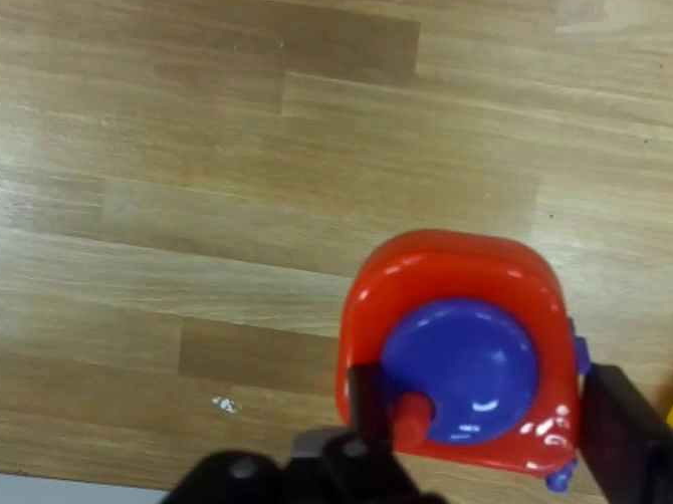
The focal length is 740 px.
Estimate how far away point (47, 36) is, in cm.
30.2
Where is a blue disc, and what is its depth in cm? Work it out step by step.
Location: (459, 357)
Edge pixels: (406, 317), (519, 422)
Apparent span = √((519 - 406)² + (422 - 317)²) = 154 px
Physical span ≈ 3.4 cm
Depth = focal length · physical span / apparent span = 740 · 3.4 / 154 = 16.3 cm
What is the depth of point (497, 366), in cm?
15.7
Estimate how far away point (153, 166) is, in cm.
30.9
